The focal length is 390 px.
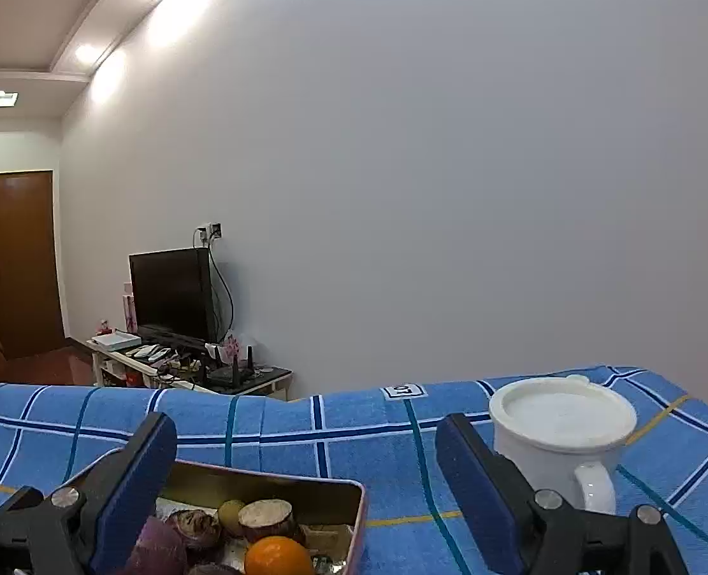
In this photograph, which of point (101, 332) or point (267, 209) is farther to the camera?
point (101, 332)

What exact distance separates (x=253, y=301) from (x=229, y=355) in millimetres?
272

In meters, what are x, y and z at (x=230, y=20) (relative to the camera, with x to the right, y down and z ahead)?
(-0.601, -1.449, 1.659)

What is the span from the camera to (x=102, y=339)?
204.6 cm

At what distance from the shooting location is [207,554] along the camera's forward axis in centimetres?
18.9

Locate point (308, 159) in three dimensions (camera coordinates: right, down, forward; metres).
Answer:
(-0.169, -0.509, 1.487)

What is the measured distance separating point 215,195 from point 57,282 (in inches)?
125.04

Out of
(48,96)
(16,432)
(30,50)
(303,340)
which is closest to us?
(16,432)

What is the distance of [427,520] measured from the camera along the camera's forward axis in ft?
0.807

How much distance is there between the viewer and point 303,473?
0.912 feet

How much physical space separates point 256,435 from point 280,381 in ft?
4.343

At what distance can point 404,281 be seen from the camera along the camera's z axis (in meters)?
1.315

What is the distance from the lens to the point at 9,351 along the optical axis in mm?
2976

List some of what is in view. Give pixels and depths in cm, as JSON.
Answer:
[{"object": "lid", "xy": [561, 440], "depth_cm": 17.5}]

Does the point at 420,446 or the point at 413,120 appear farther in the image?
the point at 413,120

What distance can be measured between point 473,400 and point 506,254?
0.884 metres

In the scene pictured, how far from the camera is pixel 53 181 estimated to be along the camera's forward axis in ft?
11.226

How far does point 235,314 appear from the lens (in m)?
1.791
